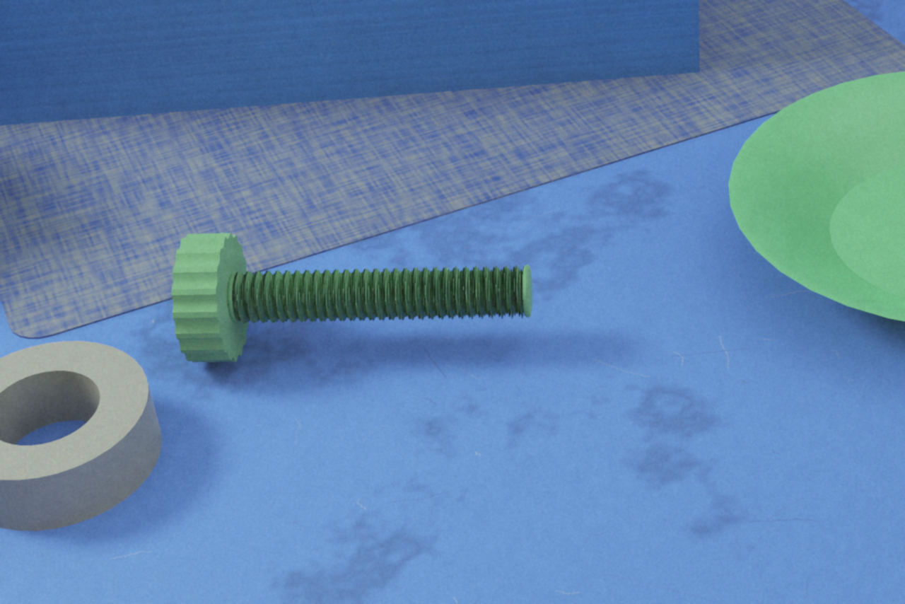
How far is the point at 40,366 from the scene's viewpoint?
1.644 feet

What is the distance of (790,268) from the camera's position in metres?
0.501

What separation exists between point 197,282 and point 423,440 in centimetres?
8.0

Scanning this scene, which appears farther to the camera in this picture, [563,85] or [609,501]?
[563,85]

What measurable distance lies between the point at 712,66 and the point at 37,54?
0.806 ft

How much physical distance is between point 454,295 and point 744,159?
110 millimetres

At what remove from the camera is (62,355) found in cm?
50.4

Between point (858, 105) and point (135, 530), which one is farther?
point (858, 105)

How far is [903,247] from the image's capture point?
1.740ft

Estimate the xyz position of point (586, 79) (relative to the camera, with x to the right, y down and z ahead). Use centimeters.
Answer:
(4.9, -8.1, 63.5)

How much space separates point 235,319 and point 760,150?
175mm

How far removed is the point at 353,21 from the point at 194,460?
199 mm

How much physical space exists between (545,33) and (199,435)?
0.212m

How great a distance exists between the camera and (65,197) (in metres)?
0.607

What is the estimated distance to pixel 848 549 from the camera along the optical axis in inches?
17.29

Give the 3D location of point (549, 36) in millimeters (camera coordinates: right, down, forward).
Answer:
(35, -95, 624)

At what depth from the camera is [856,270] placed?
0.524m

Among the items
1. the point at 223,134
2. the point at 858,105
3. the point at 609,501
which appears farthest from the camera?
the point at 223,134

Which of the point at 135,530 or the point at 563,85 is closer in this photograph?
the point at 135,530

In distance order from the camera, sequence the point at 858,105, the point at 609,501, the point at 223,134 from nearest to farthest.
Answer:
the point at 609,501 < the point at 858,105 < the point at 223,134

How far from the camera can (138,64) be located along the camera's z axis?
635mm

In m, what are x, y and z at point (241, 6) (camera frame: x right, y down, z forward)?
(-0.075, -0.105, 0.620)

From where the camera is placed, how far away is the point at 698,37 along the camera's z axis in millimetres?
624
